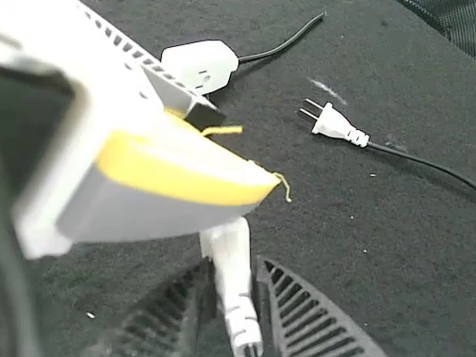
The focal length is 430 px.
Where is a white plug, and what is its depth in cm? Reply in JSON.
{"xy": [203, 66], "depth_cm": 27.2}
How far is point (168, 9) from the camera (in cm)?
34.0
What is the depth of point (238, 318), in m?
0.118
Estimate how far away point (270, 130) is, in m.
0.296
